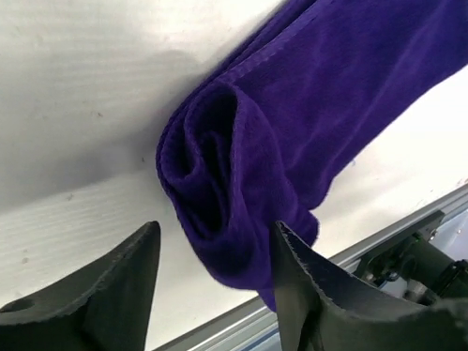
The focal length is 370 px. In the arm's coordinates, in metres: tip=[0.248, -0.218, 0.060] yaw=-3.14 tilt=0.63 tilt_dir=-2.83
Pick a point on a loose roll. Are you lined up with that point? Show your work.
Loose roll: at (230, 171)
Spot straight below the gripper: (215, 224)
Gap right in the picture: about 0.014 m
Gap up in the picture: about 0.015 m
Picture right, in the arm's axes = (cos(yaw), sin(yaw)) = (cos(-3.14), sin(-3.14)) = (-1.000, -0.002)
Picture up, in the arm's axes = (-sin(yaw), cos(yaw)) = (0.002, -1.000)
Move = gap right * picture right + gap up * picture up = 0.014 * (-1.000, -0.002) + 0.015 * (0.002, -1.000) = (-0.014, -0.015) m
Target = tip + move = (0.248, -0.218) + (-0.014, -0.015) = (0.234, -0.233) m
Length of the move = sqrt((-0.014)^2 + (-0.015)^2) = 0.021 m
Lined up (within 0.02 m)? 0.021 >= 0.02, so no
